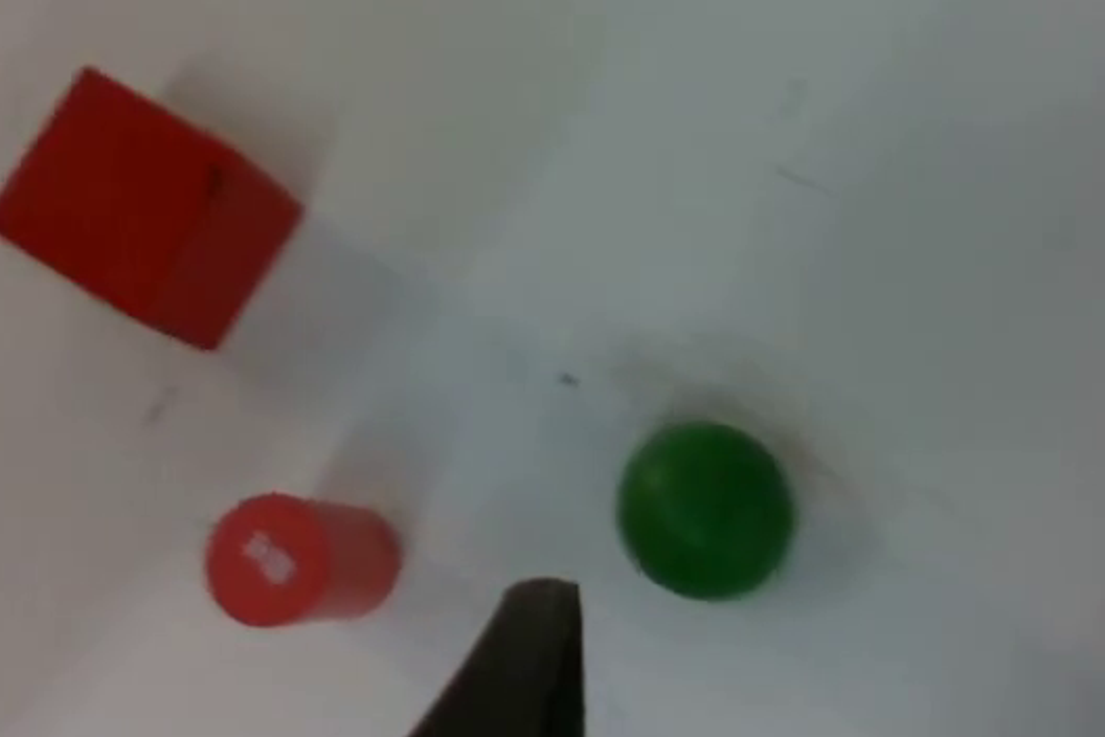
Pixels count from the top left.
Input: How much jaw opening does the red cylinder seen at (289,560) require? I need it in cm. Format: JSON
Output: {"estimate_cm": 2.7}
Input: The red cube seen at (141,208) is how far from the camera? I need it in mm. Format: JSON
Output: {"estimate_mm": 317}
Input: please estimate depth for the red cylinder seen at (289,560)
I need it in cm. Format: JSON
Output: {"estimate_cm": 28.4}
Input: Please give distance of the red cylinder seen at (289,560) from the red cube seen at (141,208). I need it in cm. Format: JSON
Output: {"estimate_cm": 9.8}
